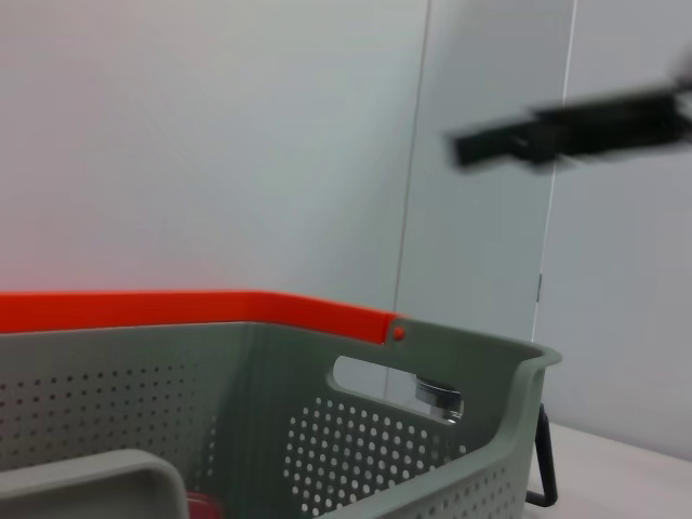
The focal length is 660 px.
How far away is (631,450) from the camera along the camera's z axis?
85.7 cm

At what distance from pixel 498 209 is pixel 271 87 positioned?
1.333ft

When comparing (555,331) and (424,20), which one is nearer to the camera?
(424,20)

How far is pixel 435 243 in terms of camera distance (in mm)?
731

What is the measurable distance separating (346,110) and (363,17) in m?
0.08

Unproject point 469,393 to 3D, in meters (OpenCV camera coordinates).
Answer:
(0.082, 0.082, 0.417)

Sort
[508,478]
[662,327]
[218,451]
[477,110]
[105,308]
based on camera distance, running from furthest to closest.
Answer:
1. [662,327]
2. [477,110]
3. [218,451]
4. [105,308]
5. [508,478]

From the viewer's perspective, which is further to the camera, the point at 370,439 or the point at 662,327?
the point at 662,327

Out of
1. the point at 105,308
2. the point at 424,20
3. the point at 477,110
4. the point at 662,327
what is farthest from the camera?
the point at 662,327

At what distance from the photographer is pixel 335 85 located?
22.88 inches

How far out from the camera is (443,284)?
755 millimetres

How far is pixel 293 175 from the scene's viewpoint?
558 millimetres

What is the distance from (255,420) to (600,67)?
71.5 cm

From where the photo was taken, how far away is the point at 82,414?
419mm

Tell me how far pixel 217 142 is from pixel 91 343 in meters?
0.17

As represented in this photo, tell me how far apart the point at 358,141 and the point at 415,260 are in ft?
0.52

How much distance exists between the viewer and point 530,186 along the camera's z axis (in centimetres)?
89.7

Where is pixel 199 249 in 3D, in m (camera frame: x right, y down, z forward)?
(-0.105, -0.011, 0.497)

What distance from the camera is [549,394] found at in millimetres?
968

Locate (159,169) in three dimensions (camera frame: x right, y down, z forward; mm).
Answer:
(-126, -67, 464)

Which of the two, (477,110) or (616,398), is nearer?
(477,110)

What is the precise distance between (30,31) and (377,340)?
29.2cm

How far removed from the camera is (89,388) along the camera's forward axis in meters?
0.42
